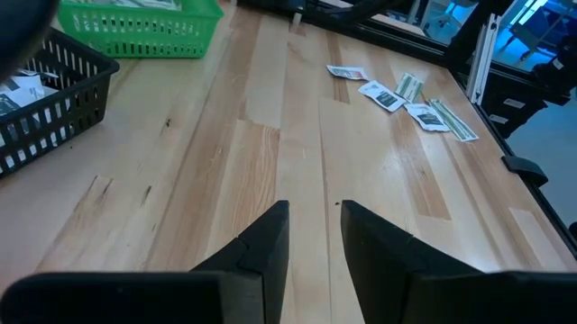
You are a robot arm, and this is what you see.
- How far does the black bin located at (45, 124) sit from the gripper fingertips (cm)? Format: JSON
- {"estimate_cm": 19.0}
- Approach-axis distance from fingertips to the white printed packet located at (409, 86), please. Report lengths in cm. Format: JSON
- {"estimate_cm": 37.3}
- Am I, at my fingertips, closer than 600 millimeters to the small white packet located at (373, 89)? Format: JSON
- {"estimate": true}
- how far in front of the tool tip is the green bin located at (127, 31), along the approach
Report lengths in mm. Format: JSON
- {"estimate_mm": 212}
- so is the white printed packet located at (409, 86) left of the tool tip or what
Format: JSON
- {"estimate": false}
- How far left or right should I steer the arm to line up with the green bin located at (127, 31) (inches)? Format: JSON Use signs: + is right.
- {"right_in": -6.7}
